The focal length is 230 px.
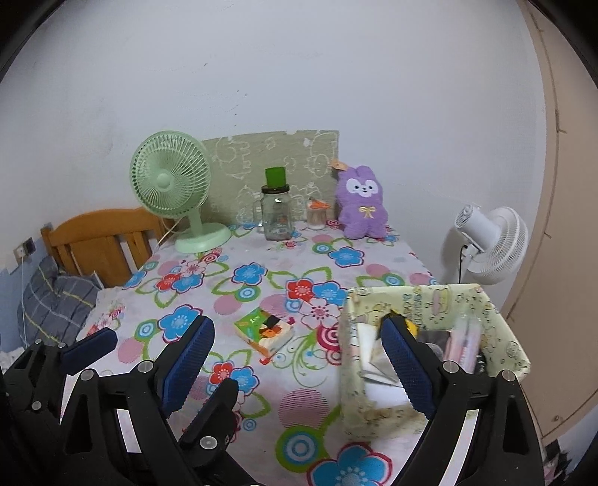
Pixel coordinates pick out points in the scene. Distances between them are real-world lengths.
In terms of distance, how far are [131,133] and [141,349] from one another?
0.710 m

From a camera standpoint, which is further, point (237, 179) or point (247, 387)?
point (237, 179)

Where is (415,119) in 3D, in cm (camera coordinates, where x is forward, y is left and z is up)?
(57.0, -37.9, 43.8)

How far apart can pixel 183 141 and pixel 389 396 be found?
0.580 m

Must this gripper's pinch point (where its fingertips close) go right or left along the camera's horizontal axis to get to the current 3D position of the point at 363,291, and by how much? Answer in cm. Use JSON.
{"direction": "right", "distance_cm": 7.5}

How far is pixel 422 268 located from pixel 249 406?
443 millimetres

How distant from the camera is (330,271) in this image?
478 mm

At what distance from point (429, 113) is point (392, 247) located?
0.481 meters

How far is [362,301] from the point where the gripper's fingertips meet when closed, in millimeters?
147

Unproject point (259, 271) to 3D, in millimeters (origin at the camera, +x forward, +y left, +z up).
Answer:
(490, 80, -32)

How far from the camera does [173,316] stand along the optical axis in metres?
0.368

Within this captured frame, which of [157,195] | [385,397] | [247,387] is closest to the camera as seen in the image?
[385,397]

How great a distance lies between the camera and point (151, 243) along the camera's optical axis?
0.765 m

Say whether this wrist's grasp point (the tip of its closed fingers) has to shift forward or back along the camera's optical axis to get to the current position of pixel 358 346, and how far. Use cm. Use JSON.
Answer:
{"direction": "forward", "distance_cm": 6.2}

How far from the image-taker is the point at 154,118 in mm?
545

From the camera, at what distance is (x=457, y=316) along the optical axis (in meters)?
0.265

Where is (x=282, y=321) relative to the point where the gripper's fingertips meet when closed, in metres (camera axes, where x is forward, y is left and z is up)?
(0.202, 0.023, -0.059)

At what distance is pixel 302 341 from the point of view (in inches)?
12.65

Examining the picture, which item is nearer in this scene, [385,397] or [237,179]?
[385,397]

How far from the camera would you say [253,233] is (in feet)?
2.208

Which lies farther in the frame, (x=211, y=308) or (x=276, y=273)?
(x=276, y=273)

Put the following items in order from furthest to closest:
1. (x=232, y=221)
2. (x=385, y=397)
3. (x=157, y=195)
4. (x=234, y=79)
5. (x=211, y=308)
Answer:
(x=232, y=221), (x=234, y=79), (x=157, y=195), (x=211, y=308), (x=385, y=397)

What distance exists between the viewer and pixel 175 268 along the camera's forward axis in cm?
51.2

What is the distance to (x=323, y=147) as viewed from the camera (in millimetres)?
630

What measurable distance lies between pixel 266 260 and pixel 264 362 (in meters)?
0.276

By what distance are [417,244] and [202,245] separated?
2.426 feet

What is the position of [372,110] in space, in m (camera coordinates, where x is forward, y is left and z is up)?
(0.568, -0.228, 0.439)
